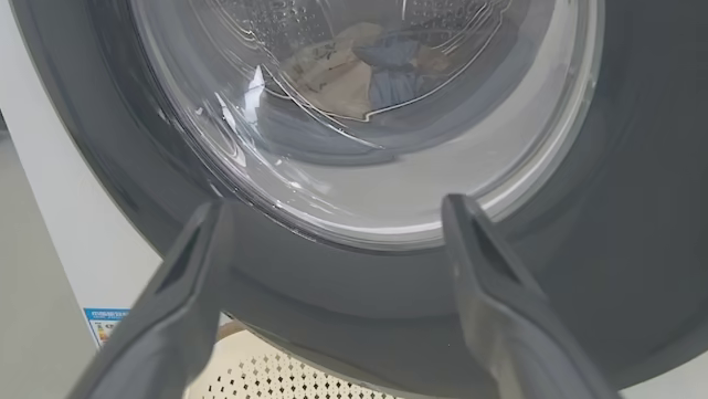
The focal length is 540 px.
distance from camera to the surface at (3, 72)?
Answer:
0.413 metres
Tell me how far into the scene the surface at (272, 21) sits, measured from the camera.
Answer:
0.442 metres
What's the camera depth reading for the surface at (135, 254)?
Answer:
0.524 metres
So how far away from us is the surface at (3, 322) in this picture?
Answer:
0.728 metres
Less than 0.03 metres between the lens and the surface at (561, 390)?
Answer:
no
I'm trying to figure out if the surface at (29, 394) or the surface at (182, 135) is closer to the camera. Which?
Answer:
the surface at (182, 135)
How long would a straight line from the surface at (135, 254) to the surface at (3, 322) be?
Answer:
0.358 metres
